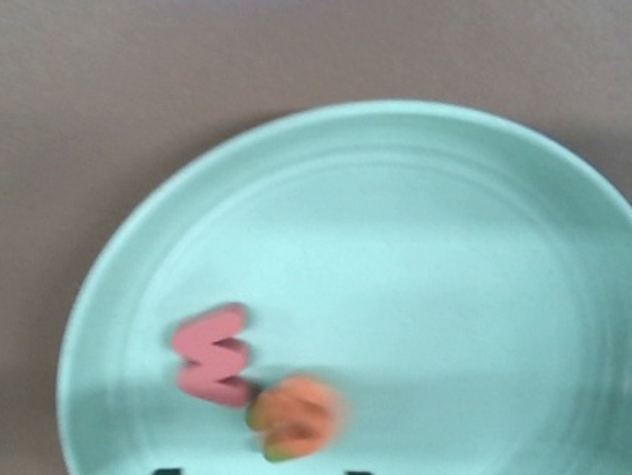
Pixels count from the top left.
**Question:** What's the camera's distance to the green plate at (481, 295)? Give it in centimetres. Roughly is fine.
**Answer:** 21cm.

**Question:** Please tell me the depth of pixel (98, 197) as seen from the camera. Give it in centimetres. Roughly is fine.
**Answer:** 20cm.

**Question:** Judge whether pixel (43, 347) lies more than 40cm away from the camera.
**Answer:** No.

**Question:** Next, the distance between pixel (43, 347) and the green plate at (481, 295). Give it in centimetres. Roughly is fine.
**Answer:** 15cm.

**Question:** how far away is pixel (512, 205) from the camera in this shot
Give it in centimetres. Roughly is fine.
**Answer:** 20cm.

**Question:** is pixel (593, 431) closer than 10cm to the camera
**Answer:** No.

